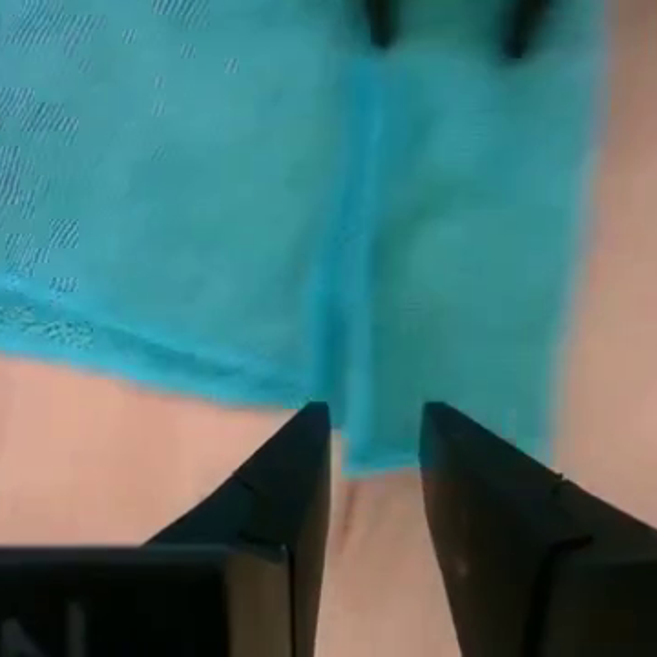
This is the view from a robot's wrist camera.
offset from gripper axis to the teal towel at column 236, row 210 - Left 3.2 cm, up 3.2 cm.
